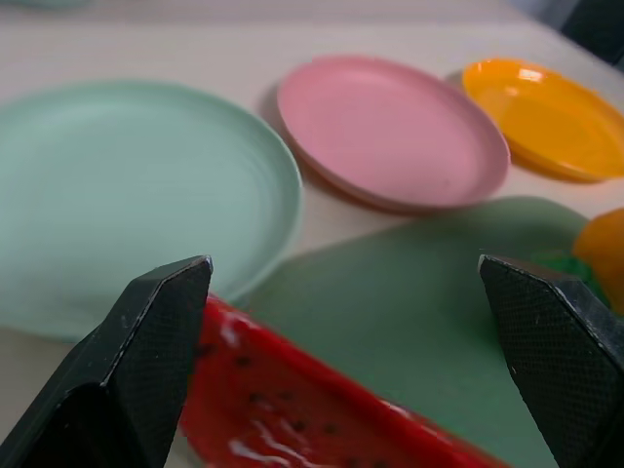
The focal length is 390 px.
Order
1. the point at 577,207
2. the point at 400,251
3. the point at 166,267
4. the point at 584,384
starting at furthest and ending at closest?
the point at 577,207
the point at 400,251
the point at 166,267
the point at 584,384

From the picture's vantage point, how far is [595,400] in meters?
0.06

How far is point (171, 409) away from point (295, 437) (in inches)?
2.47

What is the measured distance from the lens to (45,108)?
0.791 feet

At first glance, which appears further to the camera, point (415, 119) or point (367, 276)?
point (415, 119)

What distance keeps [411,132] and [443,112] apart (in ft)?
0.18

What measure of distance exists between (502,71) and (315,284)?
14.86 inches

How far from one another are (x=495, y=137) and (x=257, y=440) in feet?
1.02

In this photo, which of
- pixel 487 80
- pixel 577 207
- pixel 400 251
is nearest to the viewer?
pixel 400 251

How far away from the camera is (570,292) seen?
0.07 metres

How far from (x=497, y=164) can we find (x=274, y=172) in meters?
0.19

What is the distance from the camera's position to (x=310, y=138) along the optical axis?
286 millimetres

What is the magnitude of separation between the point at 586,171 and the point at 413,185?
0.17 m

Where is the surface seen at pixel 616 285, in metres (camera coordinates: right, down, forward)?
(0.180, 0.030, 0.225)

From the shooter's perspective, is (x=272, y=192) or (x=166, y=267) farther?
(x=272, y=192)

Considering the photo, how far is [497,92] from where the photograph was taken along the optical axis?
42.1 centimetres

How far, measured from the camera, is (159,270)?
8.4 centimetres

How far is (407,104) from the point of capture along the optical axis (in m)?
0.36

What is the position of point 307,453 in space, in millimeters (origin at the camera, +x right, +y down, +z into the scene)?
(-1, 71, 123)

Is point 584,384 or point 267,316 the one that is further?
point 267,316

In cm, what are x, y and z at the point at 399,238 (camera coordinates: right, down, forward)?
(5.7, 0.2, 25.3)

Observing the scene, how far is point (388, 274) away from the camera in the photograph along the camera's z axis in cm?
23.2

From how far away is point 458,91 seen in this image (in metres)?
0.36
